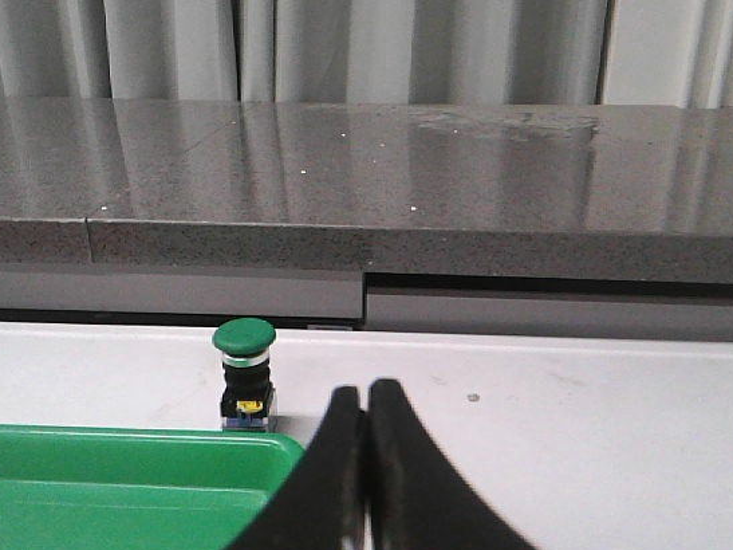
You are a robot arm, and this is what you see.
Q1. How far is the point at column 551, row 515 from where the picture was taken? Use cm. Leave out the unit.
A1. 37.5

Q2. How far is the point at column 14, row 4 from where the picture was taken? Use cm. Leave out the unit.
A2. 108.3

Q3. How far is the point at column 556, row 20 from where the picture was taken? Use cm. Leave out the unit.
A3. 105.7

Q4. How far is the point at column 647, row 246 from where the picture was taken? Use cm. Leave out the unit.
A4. 51.0

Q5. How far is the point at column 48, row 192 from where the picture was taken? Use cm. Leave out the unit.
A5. 60.6

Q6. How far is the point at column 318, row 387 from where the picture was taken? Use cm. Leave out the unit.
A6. 48.8

